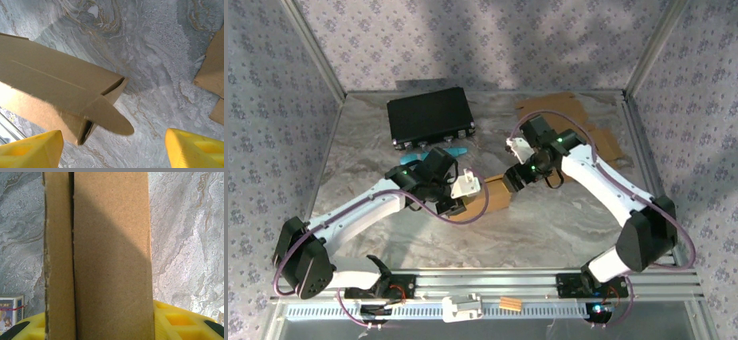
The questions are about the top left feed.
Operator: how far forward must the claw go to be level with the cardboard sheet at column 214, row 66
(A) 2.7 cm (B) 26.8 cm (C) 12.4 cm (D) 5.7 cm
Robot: (C)
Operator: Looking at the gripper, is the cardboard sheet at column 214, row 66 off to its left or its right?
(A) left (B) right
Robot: (B)
